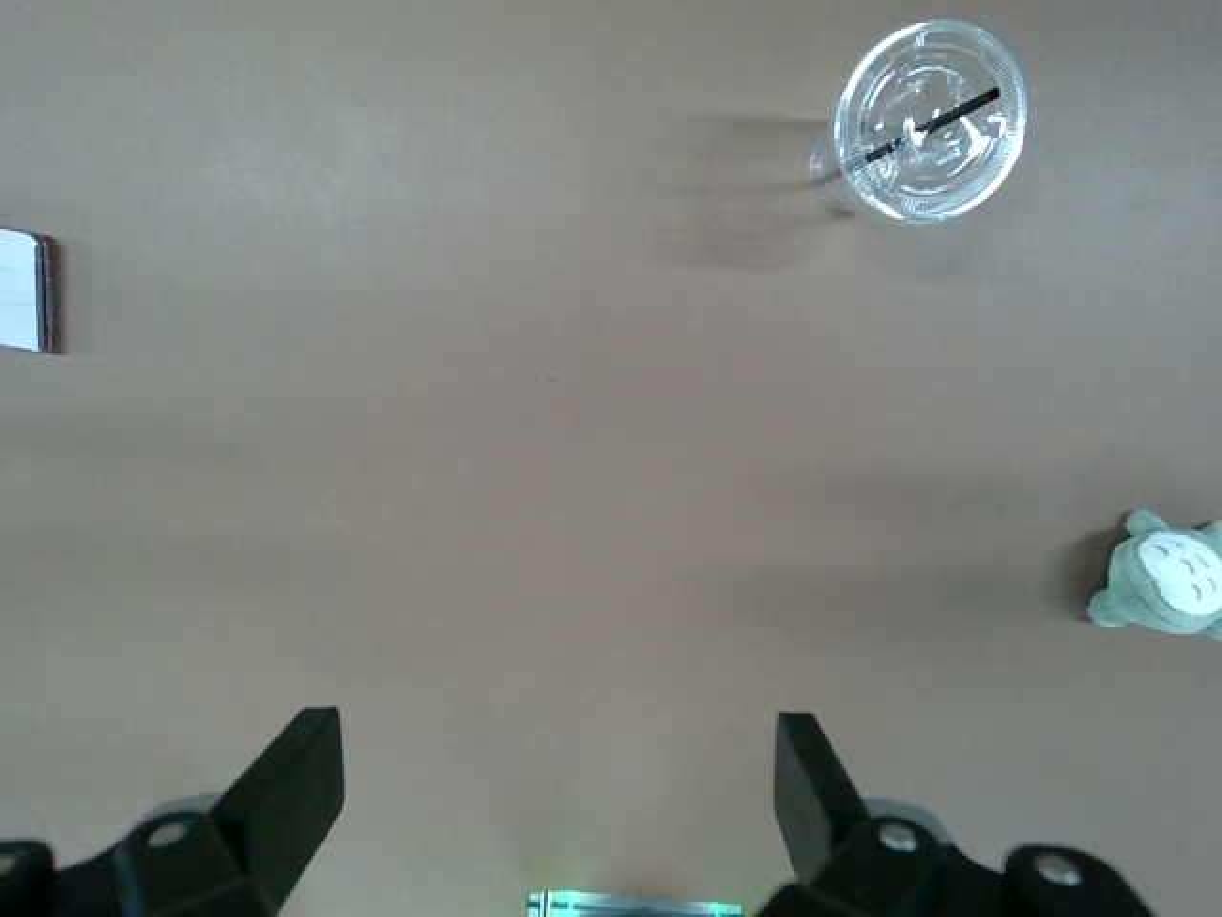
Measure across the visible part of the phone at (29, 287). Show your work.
Actual size ≈ 8.4 cm
Edge pixels: (29, 234), (29, 350)
Size in pixels = 350 - 234 = 116 px
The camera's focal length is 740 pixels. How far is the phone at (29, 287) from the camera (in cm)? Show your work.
Distance from the camera = focal length · actual size / size in pixels = 740 · 8.4 / 116 = 53.6 cm
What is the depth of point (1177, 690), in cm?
60.7
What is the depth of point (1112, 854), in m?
0.644
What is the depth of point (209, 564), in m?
0.600
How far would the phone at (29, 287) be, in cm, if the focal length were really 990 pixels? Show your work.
Distance from the camera = focal length · actual size / size in pixels = 990 · 8.4 / 116 = 71.7 cm
